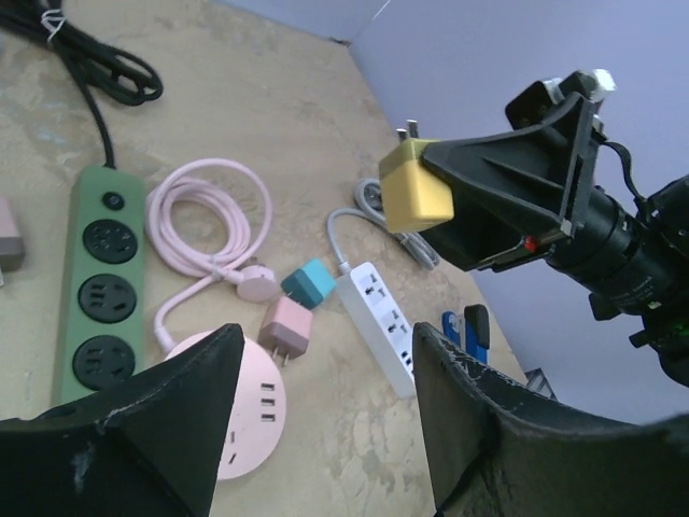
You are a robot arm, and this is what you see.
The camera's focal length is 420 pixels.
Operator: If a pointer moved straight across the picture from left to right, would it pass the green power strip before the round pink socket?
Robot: Yes.
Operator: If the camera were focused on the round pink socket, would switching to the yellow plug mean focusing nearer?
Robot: Yes.
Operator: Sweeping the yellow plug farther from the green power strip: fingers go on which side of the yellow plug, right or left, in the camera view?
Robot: Left.
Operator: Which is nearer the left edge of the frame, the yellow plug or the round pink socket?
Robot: The round pink socket.
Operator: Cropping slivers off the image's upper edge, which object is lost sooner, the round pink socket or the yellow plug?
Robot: The yellow plug.
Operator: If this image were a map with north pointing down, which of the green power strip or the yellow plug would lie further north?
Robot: The green power strip.
